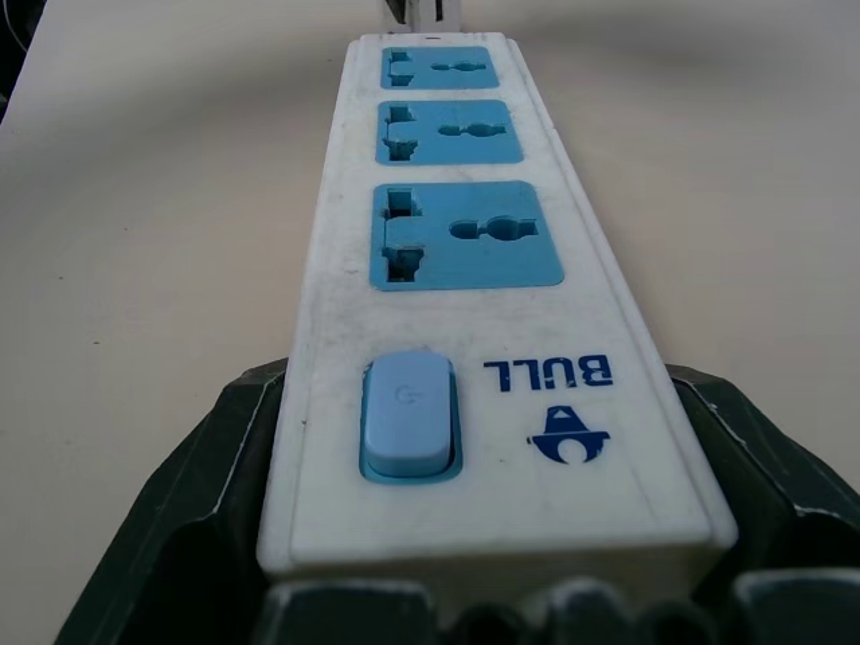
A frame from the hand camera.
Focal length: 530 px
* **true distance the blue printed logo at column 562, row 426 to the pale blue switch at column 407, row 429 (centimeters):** 2.0
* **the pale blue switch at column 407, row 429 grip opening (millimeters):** 11
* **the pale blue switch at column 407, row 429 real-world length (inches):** 0.6
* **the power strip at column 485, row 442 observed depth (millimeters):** 66
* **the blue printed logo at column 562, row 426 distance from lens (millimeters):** 67
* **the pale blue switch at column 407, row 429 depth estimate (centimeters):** 6.4
